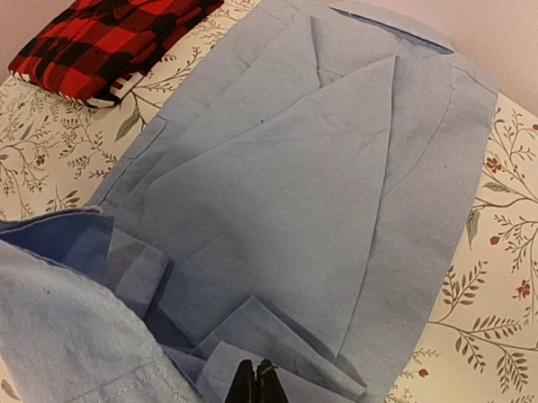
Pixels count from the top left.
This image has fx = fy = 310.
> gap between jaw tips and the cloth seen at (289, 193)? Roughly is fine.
5 inches from the fingertips.
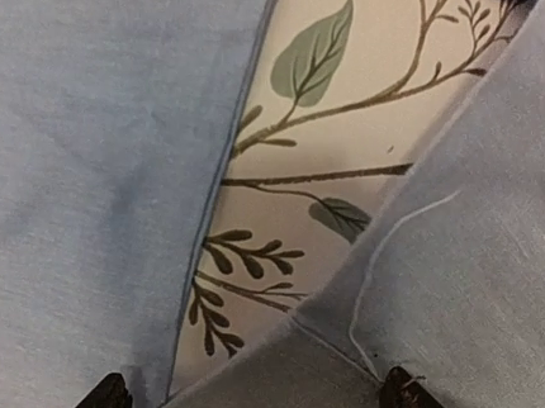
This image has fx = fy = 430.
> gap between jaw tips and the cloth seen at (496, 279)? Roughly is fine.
3 inches from the fingertips.
